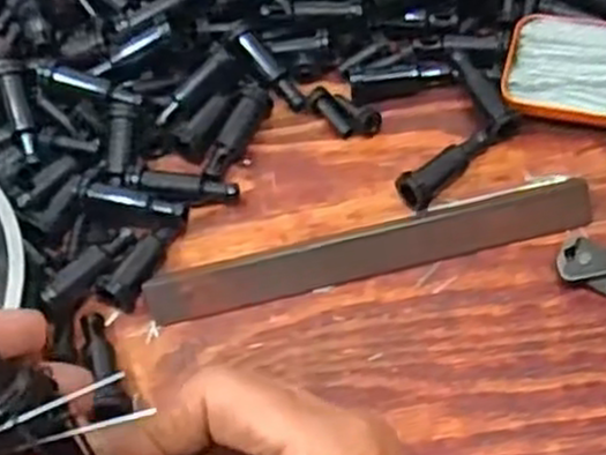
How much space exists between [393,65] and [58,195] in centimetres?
23.0

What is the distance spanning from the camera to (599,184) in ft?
1.709

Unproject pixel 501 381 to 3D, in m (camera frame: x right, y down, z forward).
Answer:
(0.110, 0.085, 0.461)

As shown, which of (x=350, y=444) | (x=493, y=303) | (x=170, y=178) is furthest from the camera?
(x=170, y=178)

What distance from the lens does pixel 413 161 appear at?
0.553 metres

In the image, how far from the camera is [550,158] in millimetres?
537

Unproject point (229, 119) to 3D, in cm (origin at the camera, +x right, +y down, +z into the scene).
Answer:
(-4.5, -6.8, 57.8)

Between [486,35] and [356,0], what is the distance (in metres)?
0.091

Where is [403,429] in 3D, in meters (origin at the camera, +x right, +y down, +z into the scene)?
(0.054, 0.110, 0.456)

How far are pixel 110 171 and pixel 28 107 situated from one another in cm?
7.0

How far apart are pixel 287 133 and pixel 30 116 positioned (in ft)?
0.532

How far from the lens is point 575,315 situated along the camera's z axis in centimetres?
47.6

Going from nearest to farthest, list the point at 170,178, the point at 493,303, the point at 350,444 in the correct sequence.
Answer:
the point at 350,444 < the point at 493,303 < the point at 170,178

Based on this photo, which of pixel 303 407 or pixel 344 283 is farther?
pixel 344 283

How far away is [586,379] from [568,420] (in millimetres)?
26

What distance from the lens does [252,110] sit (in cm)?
58.1

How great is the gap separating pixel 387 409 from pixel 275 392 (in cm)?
22.7

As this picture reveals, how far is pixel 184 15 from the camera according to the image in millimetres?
615

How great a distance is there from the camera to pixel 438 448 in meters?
0.449

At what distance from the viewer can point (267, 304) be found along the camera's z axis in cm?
51.8

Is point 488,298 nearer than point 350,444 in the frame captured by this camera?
No

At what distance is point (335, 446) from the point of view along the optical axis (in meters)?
0.238
